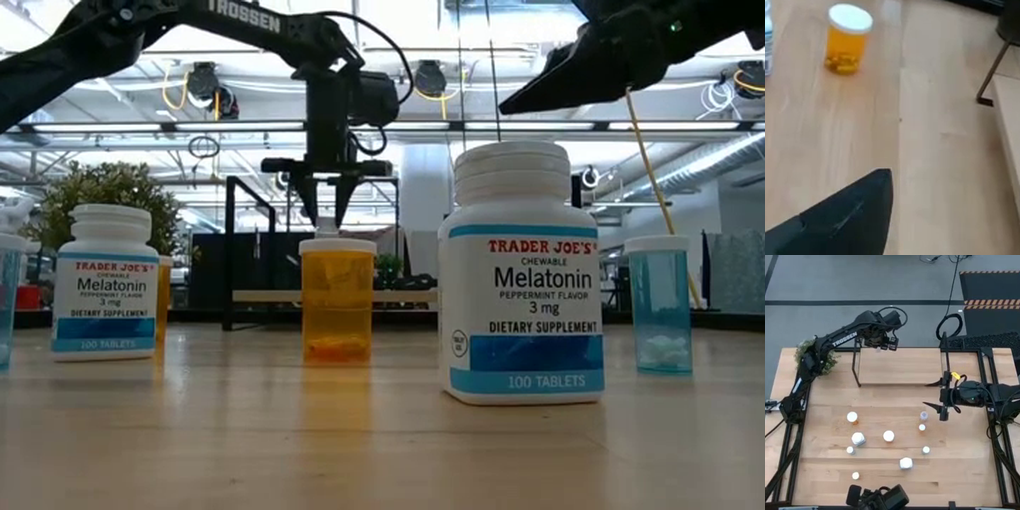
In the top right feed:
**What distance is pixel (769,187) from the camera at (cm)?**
Approximately 32.4 cm.

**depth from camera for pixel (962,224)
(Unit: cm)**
Approximately 33.9 cm.

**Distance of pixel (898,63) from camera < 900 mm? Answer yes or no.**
Yes.

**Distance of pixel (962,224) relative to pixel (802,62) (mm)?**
Approximately 247 mm.

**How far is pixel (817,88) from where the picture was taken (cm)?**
Approximately 41.2 cm.

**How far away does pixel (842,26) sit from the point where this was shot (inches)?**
Approximately 15.3 in.

